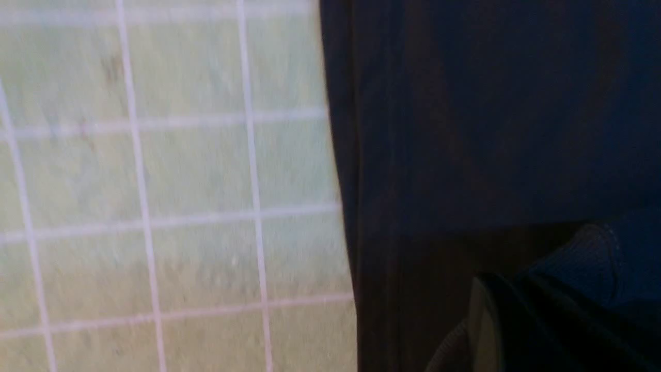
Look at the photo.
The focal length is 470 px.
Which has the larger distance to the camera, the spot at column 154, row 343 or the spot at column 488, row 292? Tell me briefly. The more distant is the spot at column 154, row 343.
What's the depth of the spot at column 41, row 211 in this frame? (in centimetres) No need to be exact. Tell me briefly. The camera is 20 centimeters from the spot at column 41, row 211.
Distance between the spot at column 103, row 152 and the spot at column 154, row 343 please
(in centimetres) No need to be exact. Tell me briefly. Close to 9 centimeters.
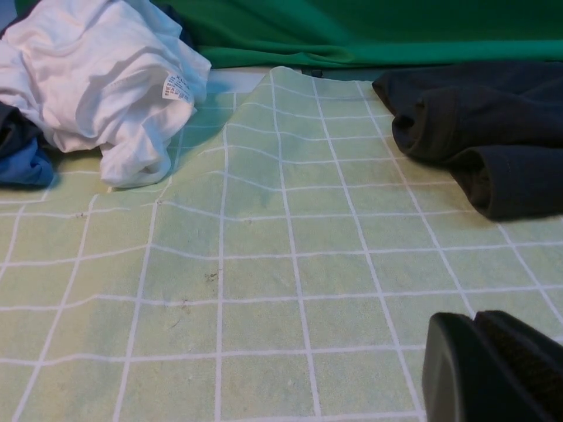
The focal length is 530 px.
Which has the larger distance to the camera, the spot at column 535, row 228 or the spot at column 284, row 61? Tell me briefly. The more distant is the spot at column 284, row 61.
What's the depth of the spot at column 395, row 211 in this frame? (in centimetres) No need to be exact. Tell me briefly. The camera is 38 centimeters from the spot at column 395, row 211.
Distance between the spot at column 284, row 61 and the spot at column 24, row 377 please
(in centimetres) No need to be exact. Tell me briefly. Close to 44 centimeters.
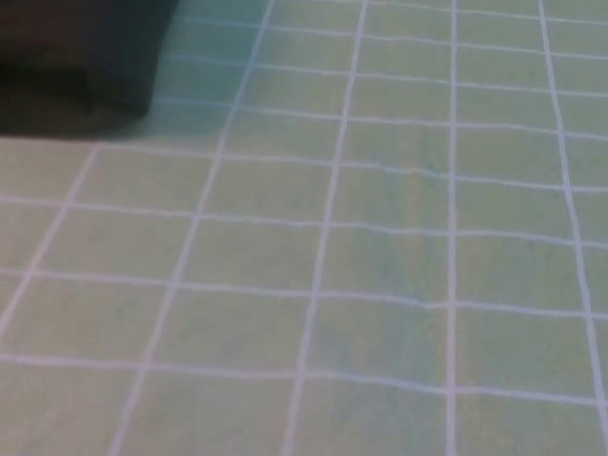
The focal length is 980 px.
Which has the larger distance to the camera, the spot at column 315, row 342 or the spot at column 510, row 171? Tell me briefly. The more distant is the spot at column 510, row 171.
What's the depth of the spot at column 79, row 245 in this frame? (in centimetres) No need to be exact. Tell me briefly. The camera is 36 centimeters from the spot at column 79, row 245.
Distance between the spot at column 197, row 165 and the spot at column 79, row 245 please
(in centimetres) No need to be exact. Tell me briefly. Close to 6 centimeters.
